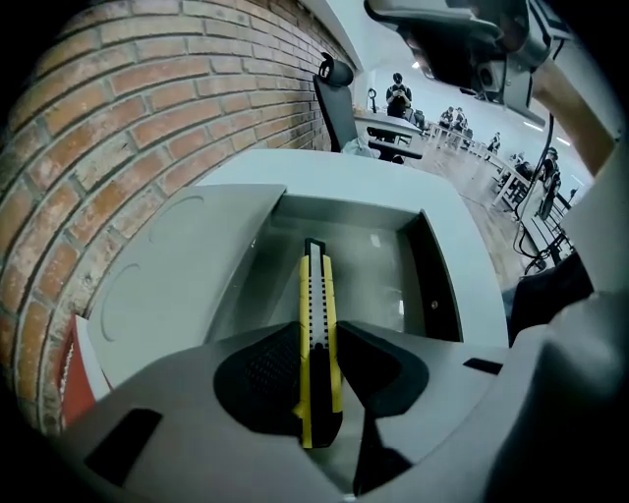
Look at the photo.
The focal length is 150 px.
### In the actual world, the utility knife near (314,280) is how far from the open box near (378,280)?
6.8 cm

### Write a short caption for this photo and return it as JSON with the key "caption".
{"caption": "A gripper at work over an open container beside a brick wall"}

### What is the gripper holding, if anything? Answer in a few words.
A yellow and black utility knife

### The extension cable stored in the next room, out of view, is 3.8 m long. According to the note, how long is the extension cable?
The extension cable is 3.8 m long.

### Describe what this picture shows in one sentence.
A fisheye view shows a gripper with a yellow and black tool between its dark fingertips, above an open container on a white table beside a brick wall, with people and desks in the background.

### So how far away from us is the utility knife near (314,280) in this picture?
10.7 cm

